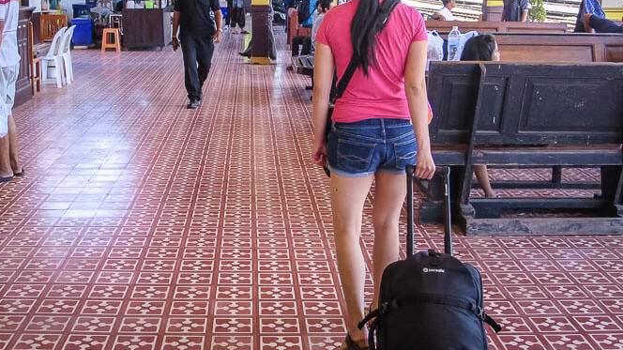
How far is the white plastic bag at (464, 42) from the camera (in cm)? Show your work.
Edges: (477, 32), (458, 59)
Physical size ≈ 30.3 cm
Apparent size = √((477 − 458)² + (59 − 32)²) = 33 px
Focal length ≈ 770 px
Depth = focal length × physical size / apparent size = 770 × 30.3 / 33 = 707.0 cm
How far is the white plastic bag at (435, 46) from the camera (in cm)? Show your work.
Edges: (435, 31), (435, 61)
Physical size ≈ 25.3 cm
Apparent size = 61 − 31 = 30 px
Depth = focal length × physical size / apparent size = 770 × 25.3 / 30 = 649.4 cm
